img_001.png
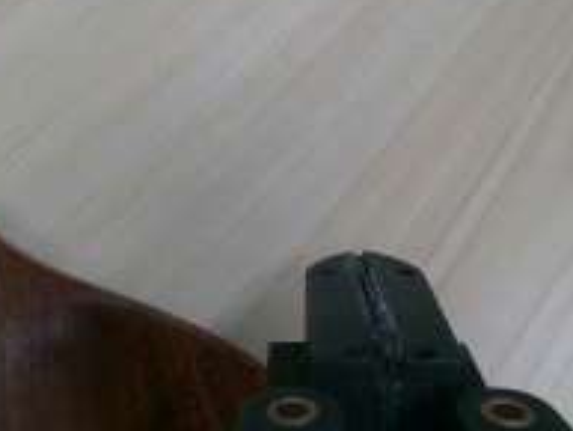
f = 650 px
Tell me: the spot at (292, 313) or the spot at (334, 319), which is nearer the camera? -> The spot at (334, 319)
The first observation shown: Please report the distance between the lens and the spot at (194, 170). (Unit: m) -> 0.134 metres
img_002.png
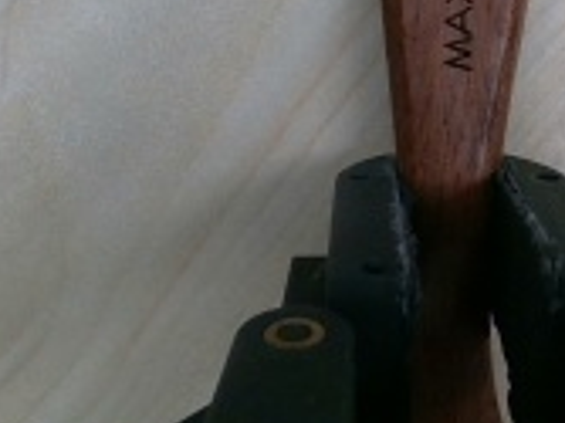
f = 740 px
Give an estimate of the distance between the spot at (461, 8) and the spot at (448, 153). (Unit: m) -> 0.017 metres
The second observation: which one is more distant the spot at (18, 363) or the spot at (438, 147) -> The spot at (18, 363)
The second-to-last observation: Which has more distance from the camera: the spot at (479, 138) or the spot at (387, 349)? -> The spot at (479, 138)
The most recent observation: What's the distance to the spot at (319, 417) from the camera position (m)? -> 0.061 metres
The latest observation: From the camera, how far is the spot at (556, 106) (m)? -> 0.104 metres
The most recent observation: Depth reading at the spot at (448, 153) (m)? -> 0.086 metres
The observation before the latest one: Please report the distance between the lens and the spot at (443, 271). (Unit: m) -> 0.131 metres
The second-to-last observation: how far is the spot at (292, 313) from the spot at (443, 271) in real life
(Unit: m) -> 0.033 metres
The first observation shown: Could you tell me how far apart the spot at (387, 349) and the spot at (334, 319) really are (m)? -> 0.010 metres
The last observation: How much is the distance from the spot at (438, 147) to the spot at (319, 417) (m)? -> 0.038 metres
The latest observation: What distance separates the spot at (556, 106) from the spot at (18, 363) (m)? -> 0.093 metres
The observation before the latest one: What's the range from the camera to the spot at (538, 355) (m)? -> 0.126 metres
